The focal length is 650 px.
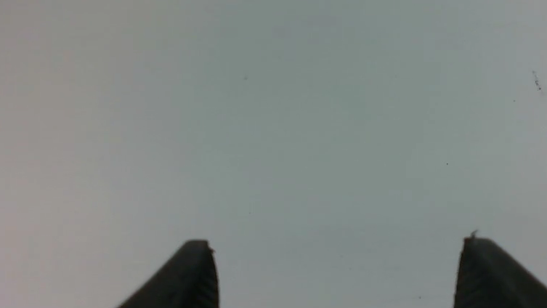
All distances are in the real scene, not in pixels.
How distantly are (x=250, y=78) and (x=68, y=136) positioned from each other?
113 millimetres

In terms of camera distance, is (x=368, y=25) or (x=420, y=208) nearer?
(x=420, y=208)

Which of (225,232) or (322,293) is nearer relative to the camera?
(322,293)

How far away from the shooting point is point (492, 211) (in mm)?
294

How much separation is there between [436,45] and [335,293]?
180mm

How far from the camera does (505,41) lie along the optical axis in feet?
1.239

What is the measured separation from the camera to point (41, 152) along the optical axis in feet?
1.302

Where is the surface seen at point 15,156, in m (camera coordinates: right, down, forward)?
(-0.151, 0.001, 0.400)

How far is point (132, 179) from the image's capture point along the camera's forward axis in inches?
14.28

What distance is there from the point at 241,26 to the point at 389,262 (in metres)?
0.223

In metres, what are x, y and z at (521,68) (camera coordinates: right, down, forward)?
(0.139, -0.048, 0.358)

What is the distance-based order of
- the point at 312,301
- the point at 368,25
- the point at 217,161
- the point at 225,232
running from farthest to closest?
1. the point at 368,25
2. the point at 217,161
3. the point at 225,232
4. the point at 312,301

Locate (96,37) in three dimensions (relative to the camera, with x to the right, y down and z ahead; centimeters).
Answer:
(-12.6, -8.4, 47.9)

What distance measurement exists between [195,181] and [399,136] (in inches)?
4.32

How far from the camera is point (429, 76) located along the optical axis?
37.0cm

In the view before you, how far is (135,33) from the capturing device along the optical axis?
0.473 metres

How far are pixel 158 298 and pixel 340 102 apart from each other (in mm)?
285

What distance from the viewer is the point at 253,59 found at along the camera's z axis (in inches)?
16.47

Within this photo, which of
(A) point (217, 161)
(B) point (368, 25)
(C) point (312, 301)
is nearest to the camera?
(C) point (312, 301)

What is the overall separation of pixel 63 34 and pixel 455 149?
1.014ft

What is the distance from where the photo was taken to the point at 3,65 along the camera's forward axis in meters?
0.480

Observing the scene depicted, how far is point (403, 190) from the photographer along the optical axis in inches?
12.37

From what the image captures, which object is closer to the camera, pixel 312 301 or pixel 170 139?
pixel 312 301
